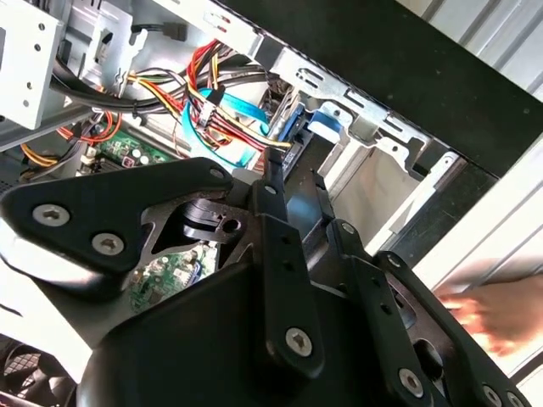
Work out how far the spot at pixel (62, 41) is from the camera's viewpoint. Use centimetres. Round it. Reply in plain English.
In this image, the depth of the spot at pixel (62, 41) is roughly 29 cm.
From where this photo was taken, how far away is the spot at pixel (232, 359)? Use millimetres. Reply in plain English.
The z-distance from the camera to the spot at pixel (232, 359) is 63 mm.
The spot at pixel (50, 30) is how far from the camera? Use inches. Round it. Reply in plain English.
The z-distance from the camera to the spot at pixel (50, 30) is 6 in.
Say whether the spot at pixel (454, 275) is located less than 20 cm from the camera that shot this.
No
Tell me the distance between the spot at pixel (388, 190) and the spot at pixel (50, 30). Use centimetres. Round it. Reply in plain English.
The Euclidean distance from the spot at pixel (388, 190) to the spot at pixel (50, 30) measures 22 cm.
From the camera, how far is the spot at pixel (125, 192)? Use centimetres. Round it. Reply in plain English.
The spot at pixel (125, 192) is at a depth of 9 cm.
